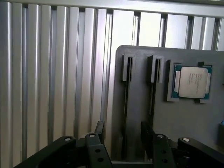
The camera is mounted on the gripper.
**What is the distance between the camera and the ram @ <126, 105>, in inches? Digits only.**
7.8

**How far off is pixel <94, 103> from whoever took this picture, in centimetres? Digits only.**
20.6

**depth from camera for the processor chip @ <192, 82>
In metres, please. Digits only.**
0.186

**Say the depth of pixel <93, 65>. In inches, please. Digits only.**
8.0

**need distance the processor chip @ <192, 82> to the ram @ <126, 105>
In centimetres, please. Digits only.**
9.5

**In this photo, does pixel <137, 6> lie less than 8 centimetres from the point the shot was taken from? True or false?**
false

